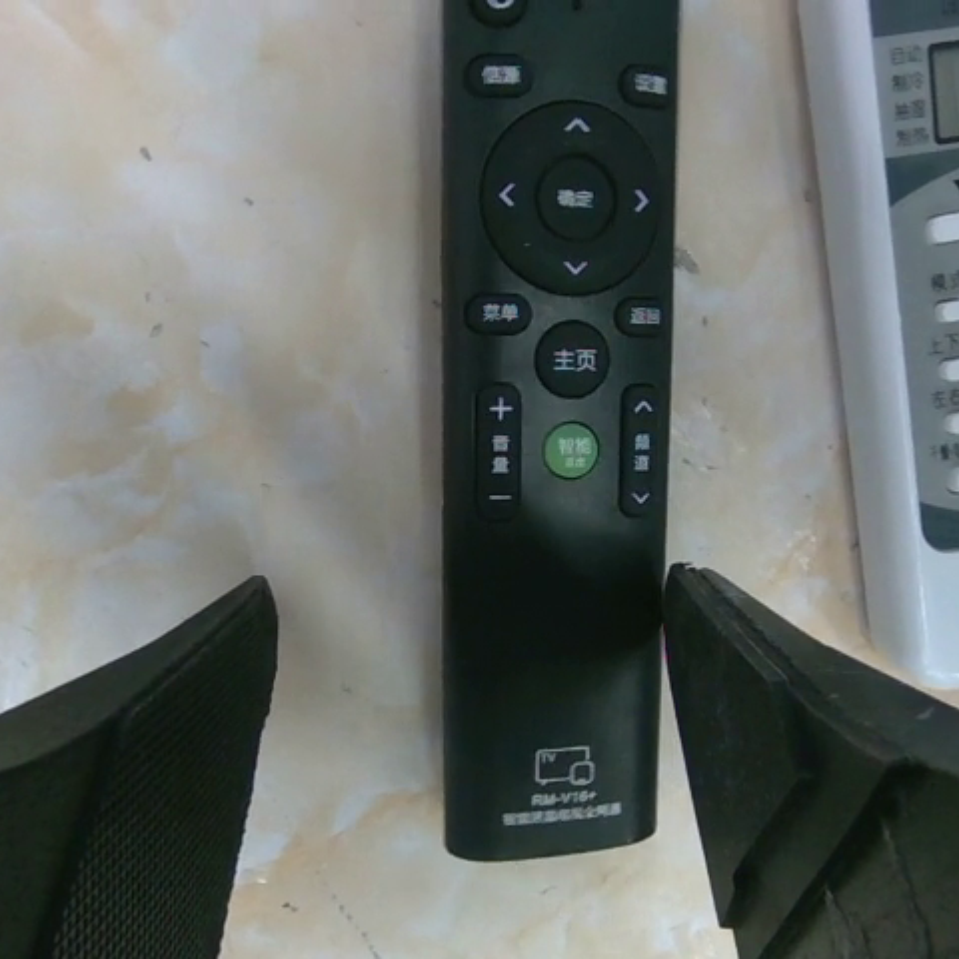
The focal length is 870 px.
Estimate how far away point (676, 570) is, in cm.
15.1
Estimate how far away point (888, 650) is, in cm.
16.1
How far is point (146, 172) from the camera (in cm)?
14.2
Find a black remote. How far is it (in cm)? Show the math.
Pixel: (558, 64)
Opposite edges: (443, 429), (667, 431)
Size in the image = sqrt((667 - 443)^2 + (431 - 429)^2) = 224 px
Actual size: about 3.7 cm
Depth = focal length * actual size / size in the image = 870 * 3.7 / 224 = 14.4 cm
